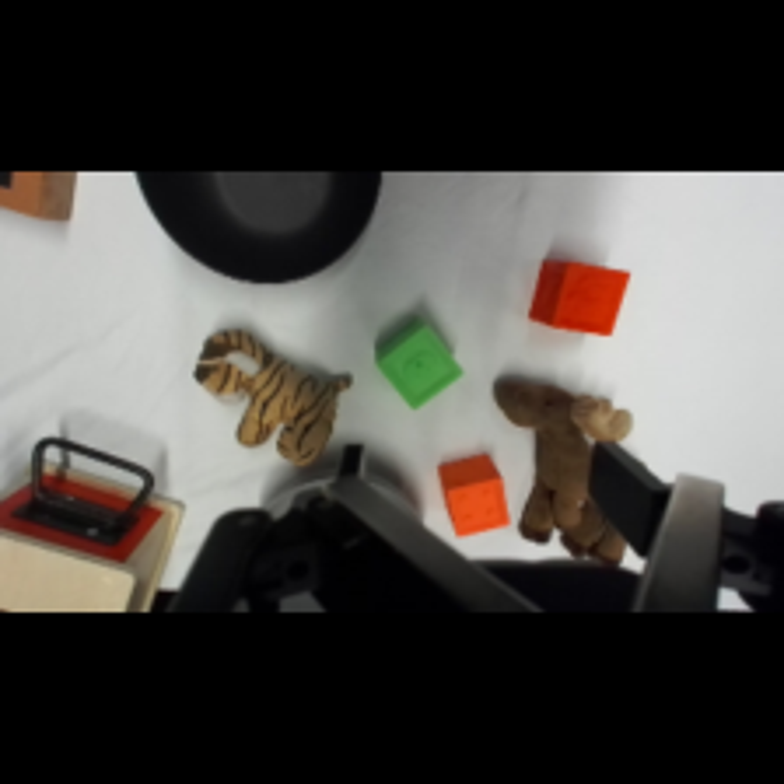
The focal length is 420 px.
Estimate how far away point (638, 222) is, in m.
0.39
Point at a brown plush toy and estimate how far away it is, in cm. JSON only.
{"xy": [561, 460], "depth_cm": 40.6}
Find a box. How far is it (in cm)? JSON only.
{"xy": [89, 491], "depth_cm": 41.3}
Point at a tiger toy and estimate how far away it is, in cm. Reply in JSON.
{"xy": [271, 393], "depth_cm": 35.4}
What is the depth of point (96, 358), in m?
0.39
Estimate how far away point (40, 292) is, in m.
0.37
